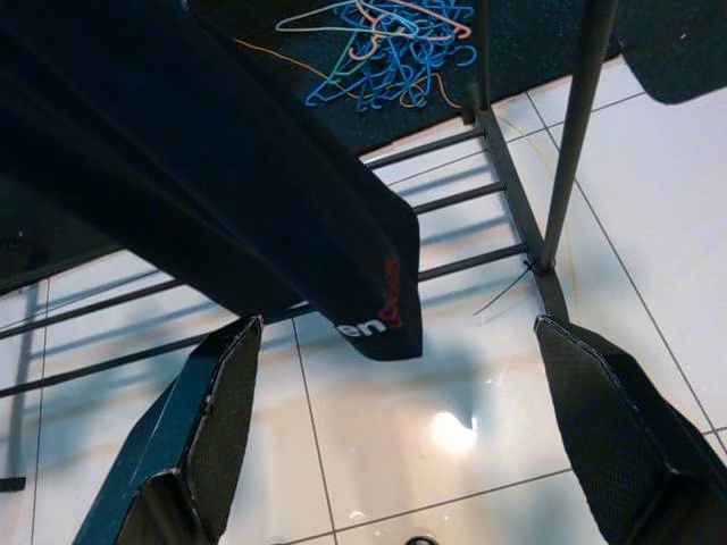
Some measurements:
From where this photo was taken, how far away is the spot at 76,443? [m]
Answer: 0.810
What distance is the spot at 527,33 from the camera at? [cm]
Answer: 88.7
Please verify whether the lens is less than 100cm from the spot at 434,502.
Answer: yes
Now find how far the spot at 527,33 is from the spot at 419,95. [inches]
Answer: 9.2
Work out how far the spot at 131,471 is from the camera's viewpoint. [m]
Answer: 0.065
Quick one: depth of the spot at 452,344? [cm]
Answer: 70.4
